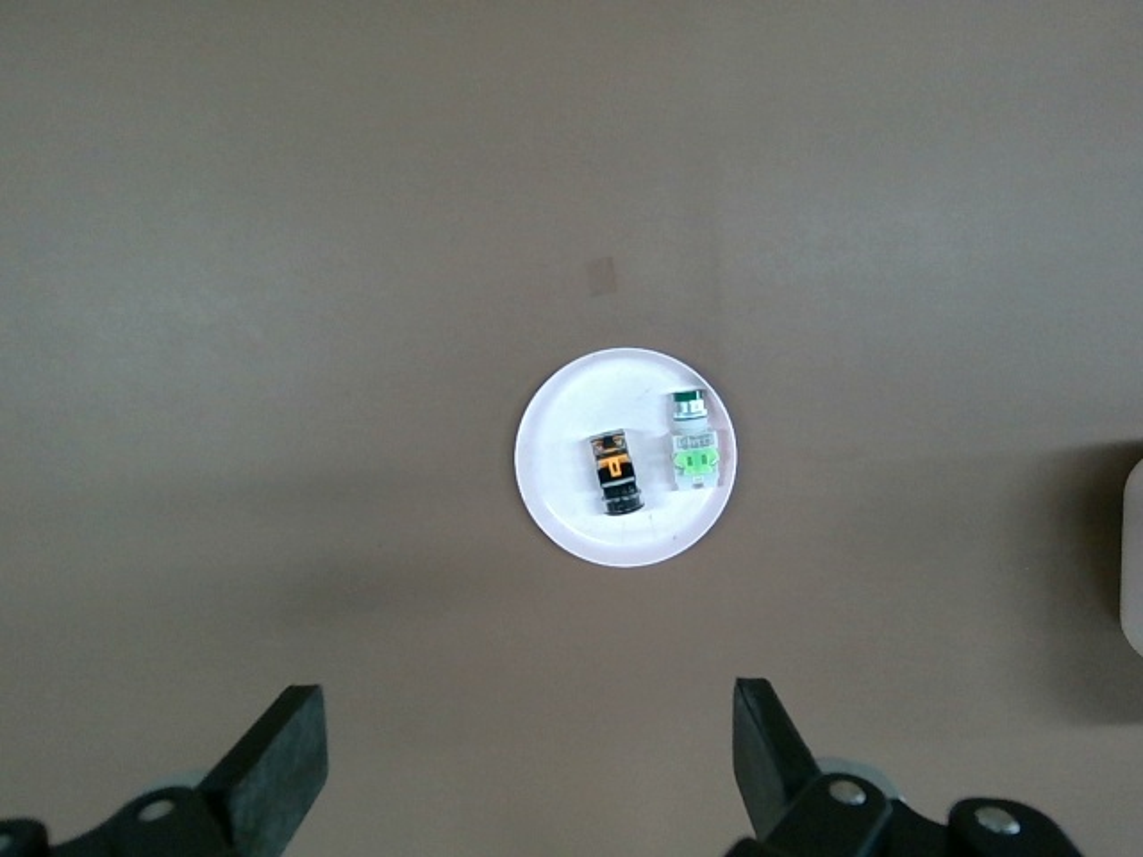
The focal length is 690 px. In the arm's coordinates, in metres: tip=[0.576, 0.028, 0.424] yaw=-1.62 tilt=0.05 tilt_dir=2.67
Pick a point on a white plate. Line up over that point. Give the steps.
White plate: at (617, 388)
Going straight down, the gripper lands at: (574, 443)
Gap right in the picture ≈ 0.036 m
Gap up in the picture ≈ 0.047 m
Picture right, in the arm's axes = (cos(yaw), sin(yaw)) = (cos(-1.62), sin(-1.62)) = (-0.049, -0.999)
Picture up, in the arm's axes = (-sin(yaw), cos(yaw)) = (0.999, -0.049)
Move = gap right · picture right + gap up · picture up = 0.036 · (-0.049, -0.999) + 0.047 · (0.999, -0.049) = (0.045, -0.038) m
New position = tip + move = (0.576, 0.028) + (0.045, -0.038) = (0.621, -0.010) m
Distance to move = √(0.045² + (-0.038)²) = 0.059 m
Already lined up (within 0.02 m)? 0.059 ≥ 0.02, so no
